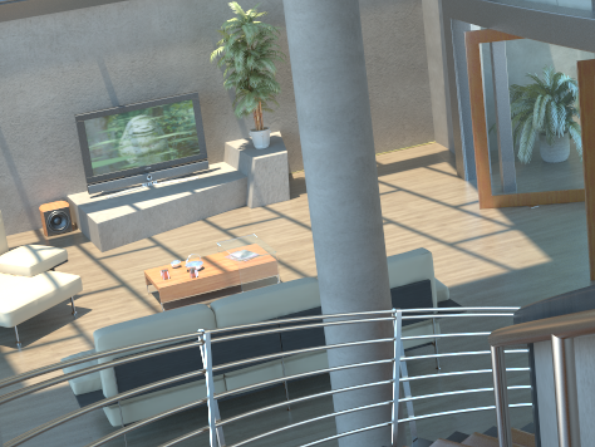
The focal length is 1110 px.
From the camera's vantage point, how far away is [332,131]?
5.69 m

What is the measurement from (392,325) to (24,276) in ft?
18.4

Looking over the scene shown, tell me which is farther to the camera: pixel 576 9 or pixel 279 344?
pixel 576 9

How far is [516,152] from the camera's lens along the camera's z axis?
1226 centimetres

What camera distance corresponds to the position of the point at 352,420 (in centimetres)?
620

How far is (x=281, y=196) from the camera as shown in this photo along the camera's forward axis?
539 inches

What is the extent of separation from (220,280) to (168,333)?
2.83 metres

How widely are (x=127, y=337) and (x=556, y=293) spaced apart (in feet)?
13.3

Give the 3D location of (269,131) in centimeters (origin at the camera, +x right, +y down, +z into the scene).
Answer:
(-35, -115, 1389)

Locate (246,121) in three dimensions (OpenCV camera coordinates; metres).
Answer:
(-0.67, -1.34, 14.55)

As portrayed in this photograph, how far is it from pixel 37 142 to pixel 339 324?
8.93 m

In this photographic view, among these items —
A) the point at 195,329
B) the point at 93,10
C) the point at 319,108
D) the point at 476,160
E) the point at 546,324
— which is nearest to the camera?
the point at 546,324

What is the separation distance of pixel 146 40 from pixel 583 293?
12.2 meters

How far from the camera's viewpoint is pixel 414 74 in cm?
1529

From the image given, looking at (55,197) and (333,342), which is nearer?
(333,342)

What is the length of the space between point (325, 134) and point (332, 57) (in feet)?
1.32

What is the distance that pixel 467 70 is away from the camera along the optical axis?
39.5 feet

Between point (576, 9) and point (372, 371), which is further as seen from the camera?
point (576, 9)

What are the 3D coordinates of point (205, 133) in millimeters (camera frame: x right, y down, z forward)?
(-1198, -1166, 14380)

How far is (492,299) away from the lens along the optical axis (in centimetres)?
1000

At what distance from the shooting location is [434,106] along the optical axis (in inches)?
606

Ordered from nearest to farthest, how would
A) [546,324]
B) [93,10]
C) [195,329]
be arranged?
[546,324] < [195,329] < [93,10]

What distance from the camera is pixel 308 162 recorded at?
5831mm
